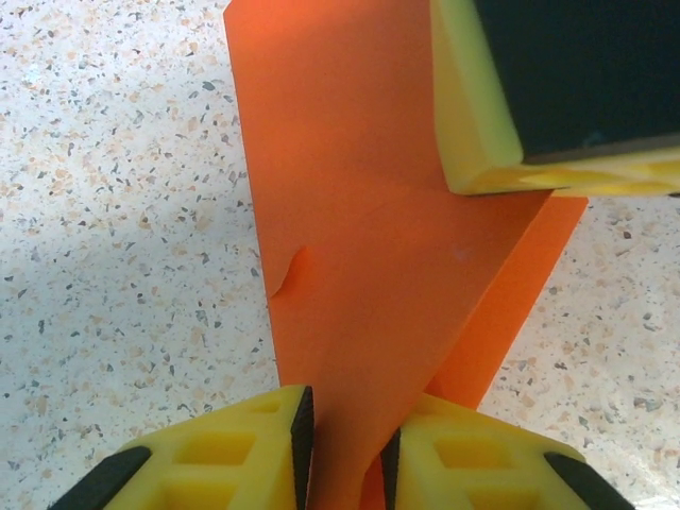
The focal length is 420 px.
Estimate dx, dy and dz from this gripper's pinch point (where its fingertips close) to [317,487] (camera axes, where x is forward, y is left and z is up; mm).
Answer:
(3, 7, -20)

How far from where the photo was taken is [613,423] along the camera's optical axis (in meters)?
0.10

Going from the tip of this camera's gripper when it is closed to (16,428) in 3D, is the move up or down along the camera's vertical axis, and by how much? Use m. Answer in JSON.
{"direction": "down", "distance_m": 0.020}

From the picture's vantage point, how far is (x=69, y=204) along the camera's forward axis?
0.14m

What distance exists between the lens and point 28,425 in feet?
0.42

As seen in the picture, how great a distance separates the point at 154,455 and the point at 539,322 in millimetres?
97

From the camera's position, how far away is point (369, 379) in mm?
99

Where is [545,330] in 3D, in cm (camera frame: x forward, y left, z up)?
(11.1, -5.6, -2.1)

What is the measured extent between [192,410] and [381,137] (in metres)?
0.10

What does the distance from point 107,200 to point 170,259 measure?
33 mm

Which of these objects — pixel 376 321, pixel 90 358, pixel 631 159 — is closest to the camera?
pixel 631 159

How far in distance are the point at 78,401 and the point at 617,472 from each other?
0.499 feet

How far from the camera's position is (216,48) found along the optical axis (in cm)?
14.6

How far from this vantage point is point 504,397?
0.359ft

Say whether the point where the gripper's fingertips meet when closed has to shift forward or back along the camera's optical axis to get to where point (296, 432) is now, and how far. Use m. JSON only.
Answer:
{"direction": "back", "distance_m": 0.023}

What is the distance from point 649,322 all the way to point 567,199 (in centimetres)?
3.9

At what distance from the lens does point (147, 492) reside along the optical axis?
0.05 m

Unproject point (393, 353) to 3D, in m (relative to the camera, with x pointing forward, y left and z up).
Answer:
(0.100, -0.013, -0.024)

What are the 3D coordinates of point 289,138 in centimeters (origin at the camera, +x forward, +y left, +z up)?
(13.3, 1.6, 3.7)

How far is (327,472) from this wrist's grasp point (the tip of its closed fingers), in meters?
0.02

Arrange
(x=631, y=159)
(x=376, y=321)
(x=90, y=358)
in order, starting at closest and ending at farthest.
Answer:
(x=631, y=159) < (x=376, y=321) < (x=90, y=358)

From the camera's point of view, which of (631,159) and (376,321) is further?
(376,321)

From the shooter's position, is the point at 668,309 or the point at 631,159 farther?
the point at 668,309

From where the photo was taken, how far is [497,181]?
0.215 feet

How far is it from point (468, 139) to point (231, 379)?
0.10m

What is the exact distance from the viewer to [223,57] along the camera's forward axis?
0.474 feet
